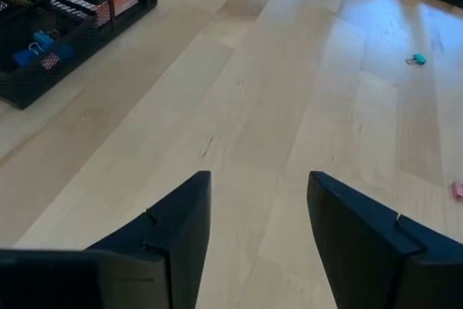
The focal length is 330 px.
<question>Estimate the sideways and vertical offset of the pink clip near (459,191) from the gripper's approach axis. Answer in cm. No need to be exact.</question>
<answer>The gripper should go 21 cm to the right and 10 cm down.</answer>
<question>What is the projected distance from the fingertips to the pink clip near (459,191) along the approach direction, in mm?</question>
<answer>Something like 169 mm.</answer>
